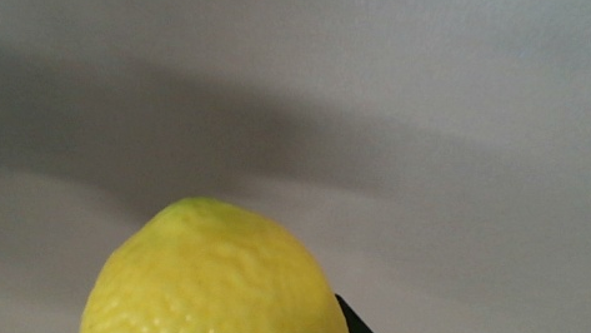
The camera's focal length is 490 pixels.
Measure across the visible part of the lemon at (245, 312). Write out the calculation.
Physical size ≈ 5.8 cm
Opposite edges: (84, 312), (340, 312)
Size in pixels = 340 - 84 = 256 px
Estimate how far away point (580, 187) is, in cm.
21.0
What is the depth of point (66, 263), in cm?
23.5
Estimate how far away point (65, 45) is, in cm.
19.3
